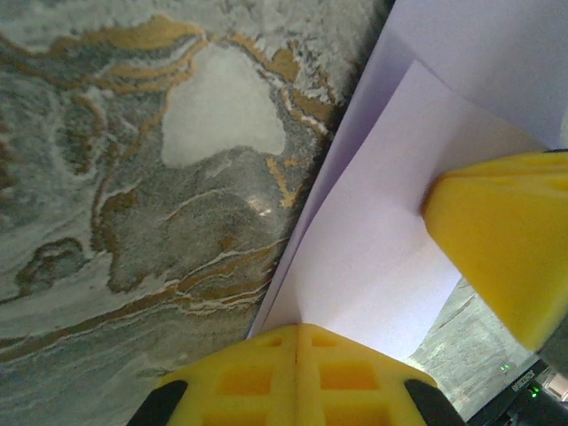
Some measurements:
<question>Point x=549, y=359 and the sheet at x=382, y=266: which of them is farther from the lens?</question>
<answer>sheet at x=382, y=266</answer>
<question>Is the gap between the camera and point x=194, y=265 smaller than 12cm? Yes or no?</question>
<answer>yes</answer>
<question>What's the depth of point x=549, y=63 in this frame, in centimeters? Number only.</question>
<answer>9.9</answer>
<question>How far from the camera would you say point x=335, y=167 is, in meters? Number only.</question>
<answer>0.072</answer>
